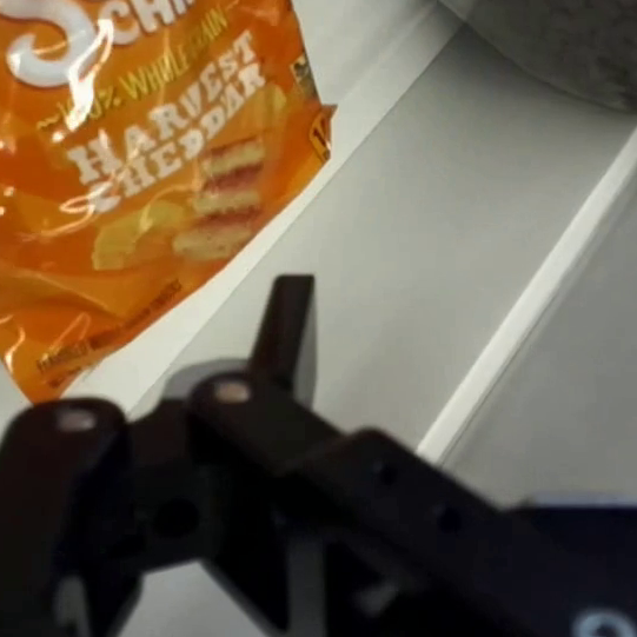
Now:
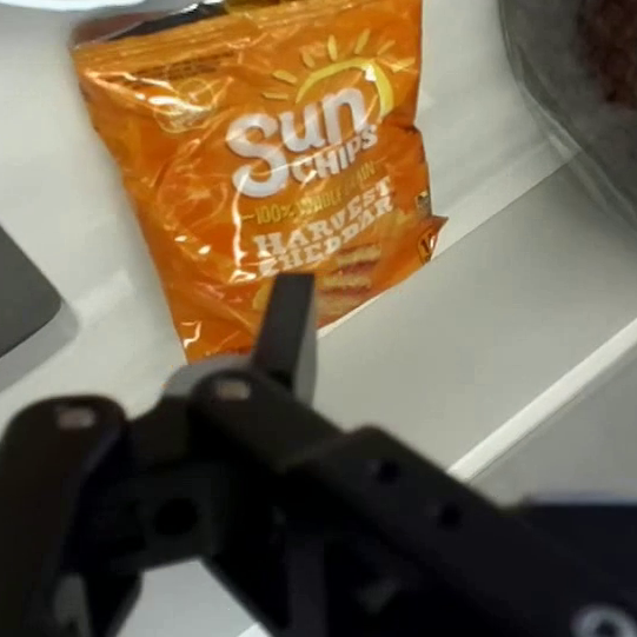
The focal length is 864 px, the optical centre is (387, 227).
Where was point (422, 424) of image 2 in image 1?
[375, 385]
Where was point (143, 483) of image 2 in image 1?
on the gripper
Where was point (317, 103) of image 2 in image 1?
out of view
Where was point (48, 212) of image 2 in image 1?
out of view
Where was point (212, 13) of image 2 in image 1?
out of view
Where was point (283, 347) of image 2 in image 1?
on the gripper
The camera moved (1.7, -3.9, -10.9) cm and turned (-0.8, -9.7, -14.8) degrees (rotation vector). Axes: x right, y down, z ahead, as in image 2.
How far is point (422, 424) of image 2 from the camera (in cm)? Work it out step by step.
Match in image 1: (375, 385)
Lens distortion: small
With the camera's turn undone = (375, 385) rotated by (0.8, 9.7, 14.8) degrees = (482, 384)
Disparity in x = 482 - 422 = 60 px
Pixels from centre = 482 - 387 = 95 px
Depth = (focal length · move right - pixels from centre · move ahead) / disparity = (864 · 1.7 - 95 · (-10.9)) / 60 = (1468.8 - (-1035.5)) / 60 = 2504.3 / 60 = 41.7 cm
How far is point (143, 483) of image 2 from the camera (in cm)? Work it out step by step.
Match in image 1: it moves with the camera, so can't triangulate
Estimated depth ≈ 11.0 cm
